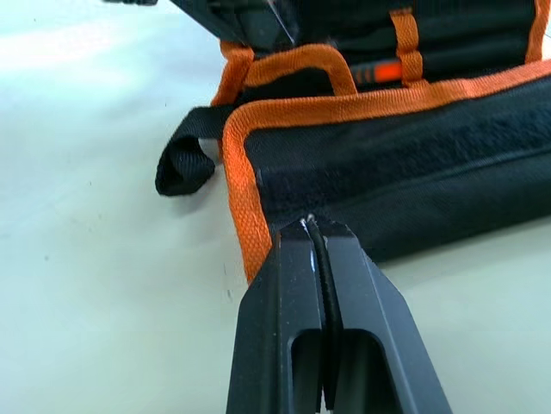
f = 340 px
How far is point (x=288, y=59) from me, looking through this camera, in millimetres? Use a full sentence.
From the viewpoint of this photo, point (x=288, y=59) is 138 mm away.
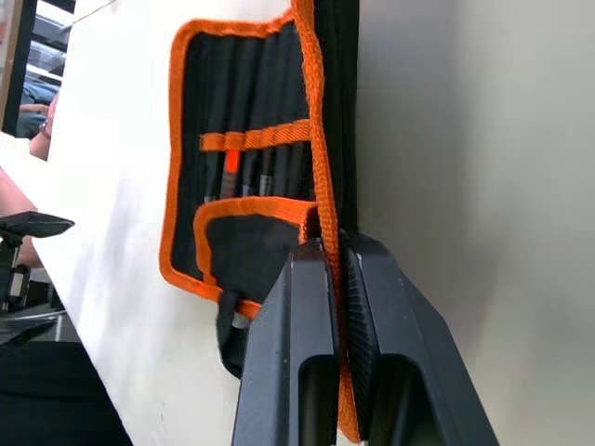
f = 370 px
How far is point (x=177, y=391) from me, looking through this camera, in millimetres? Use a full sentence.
From the viewpoint of this photo, point (x=177, y=391) is 239 mm away.
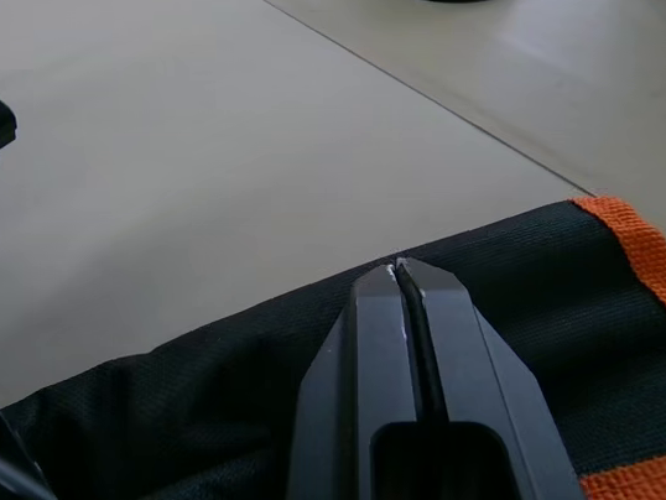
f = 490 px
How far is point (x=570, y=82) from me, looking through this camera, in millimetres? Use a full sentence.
From the viewpoint of this photo, point (x=570, y=82) is 199 mm away.
